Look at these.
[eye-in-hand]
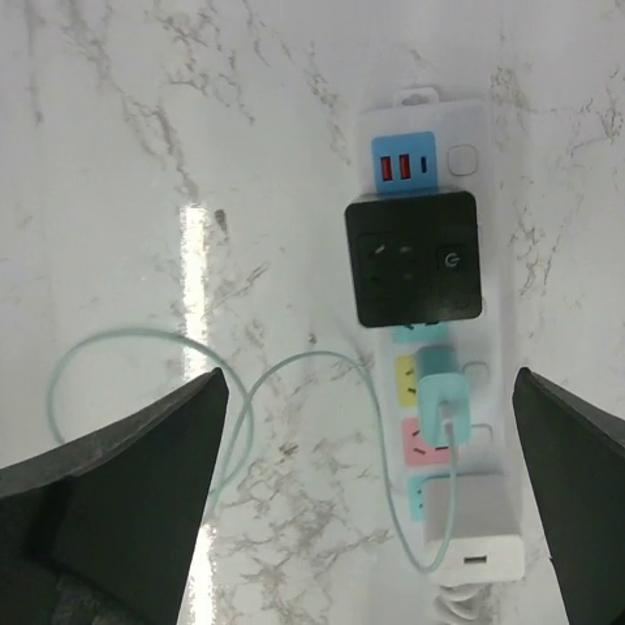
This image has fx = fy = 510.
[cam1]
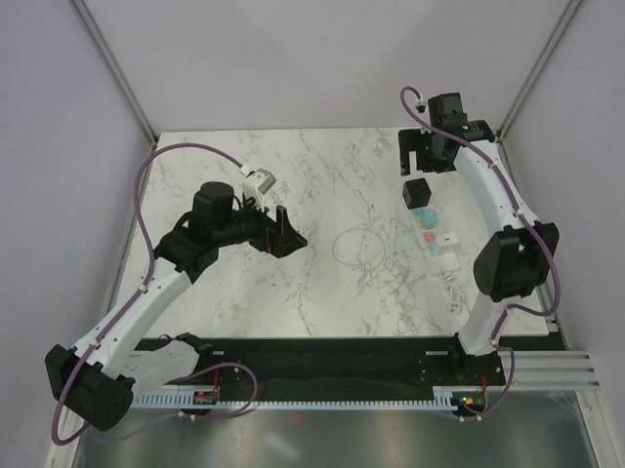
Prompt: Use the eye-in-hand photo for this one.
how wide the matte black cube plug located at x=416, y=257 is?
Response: 5.8 cm.

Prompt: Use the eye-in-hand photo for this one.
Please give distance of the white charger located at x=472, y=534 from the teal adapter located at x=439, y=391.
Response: 8.3 cm.

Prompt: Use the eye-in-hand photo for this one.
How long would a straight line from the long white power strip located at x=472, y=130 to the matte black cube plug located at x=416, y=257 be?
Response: 11.1 cm.

